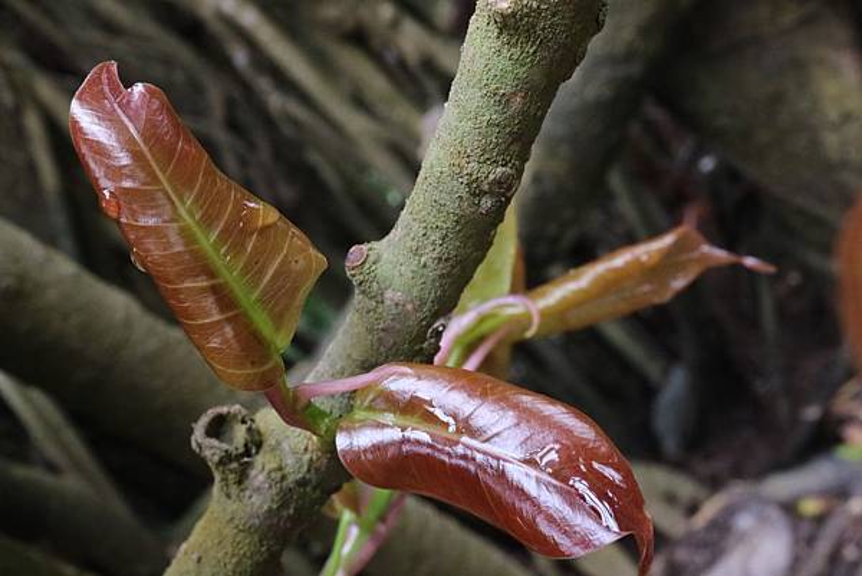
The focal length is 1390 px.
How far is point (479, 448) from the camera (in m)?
0.269
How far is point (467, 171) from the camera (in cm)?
29.4
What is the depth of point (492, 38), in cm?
28.7
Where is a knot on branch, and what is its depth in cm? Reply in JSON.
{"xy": [226, 440], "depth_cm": 32.3}
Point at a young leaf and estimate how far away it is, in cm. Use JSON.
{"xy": [196, 229], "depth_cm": 26.9}
